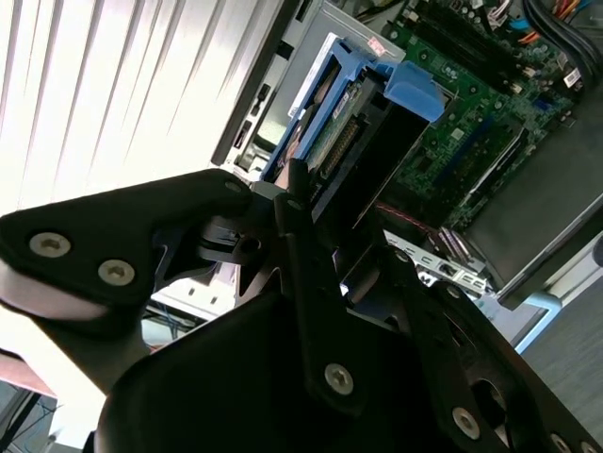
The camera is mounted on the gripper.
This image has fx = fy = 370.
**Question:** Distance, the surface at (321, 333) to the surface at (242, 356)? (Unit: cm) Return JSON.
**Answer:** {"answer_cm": 1.6}

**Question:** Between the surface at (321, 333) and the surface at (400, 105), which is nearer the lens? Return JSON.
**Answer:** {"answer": "surface at (321, 333)"}

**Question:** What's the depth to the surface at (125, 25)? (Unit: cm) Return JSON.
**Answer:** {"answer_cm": 42.1}

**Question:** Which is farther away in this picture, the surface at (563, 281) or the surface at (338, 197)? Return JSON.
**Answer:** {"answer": "surface at (563, 281)"}

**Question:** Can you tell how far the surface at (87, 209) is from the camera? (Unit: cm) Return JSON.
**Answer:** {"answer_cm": 7.8}

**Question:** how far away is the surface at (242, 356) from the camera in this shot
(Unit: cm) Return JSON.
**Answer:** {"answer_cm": 6.9}

